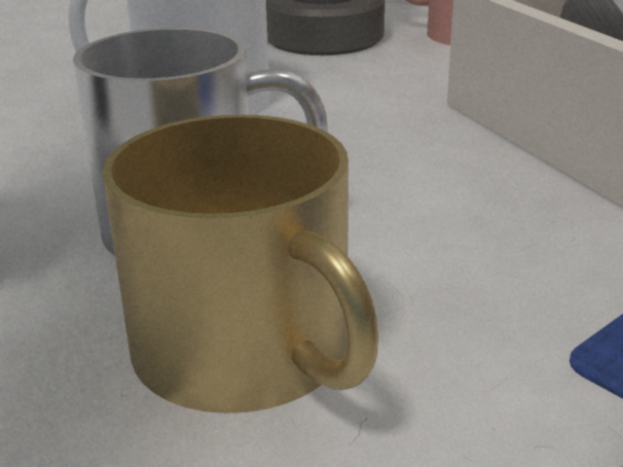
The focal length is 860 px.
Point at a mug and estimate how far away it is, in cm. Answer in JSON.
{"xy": [238, 272], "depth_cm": 27.5}
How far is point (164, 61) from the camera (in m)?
0.416
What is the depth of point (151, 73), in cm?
41.7
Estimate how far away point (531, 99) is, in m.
0.477
